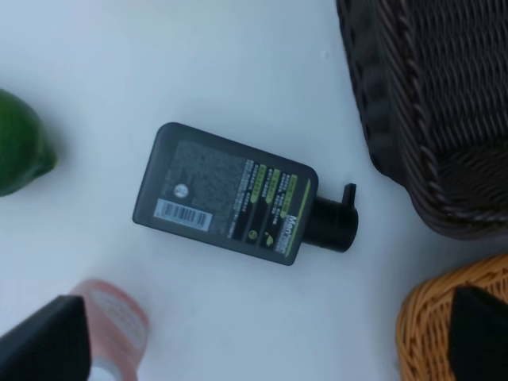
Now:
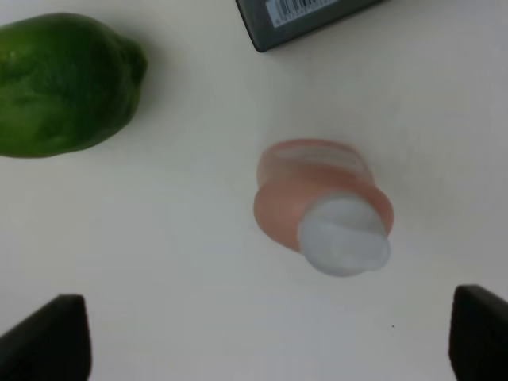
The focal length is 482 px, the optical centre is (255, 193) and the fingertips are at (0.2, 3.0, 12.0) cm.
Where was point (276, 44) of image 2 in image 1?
[147, 225]
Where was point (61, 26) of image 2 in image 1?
[13, 115]
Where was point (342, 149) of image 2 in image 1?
[140, 318]
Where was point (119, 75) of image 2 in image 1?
[29, 168]
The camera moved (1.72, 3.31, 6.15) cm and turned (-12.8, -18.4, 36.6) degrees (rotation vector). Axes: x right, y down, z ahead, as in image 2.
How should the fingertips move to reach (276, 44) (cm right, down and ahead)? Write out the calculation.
Match in image 1: (147, 225)
Lens distortion: small
With the camera's turn undone = (147, 225) rotated by (12.8, 18.4, -36.6) degrees = (300, 133)
Shift in y = 133 - 44 = 89 px
Pixels from centre = 133 - 193 = -60 px
Depth = (focal length * move down - pixels from centre * move ahead) / shift = (482 * 3.31 - (-60) * 6.15) / 89 = (1595.42 - (-369)) / 89 = 1964.42 / 89 = 22.1 cm
Right of the camera = (x - centre x) * depth / focal length = (276 - 255) * 22.1 / 482 = 1.0 cm
Down from the camera = (y - centre y) * depth / focal length = (44 - 193) * 22.1 / 482 = -6.8 cm
From the fingertips = (right, down, depth) - fingertips = (1.0, -6.8, 22.1) - (0.2, 3.0, 12.0) = (0.8, -9.8, 10.1) cm
Between the fingers? no
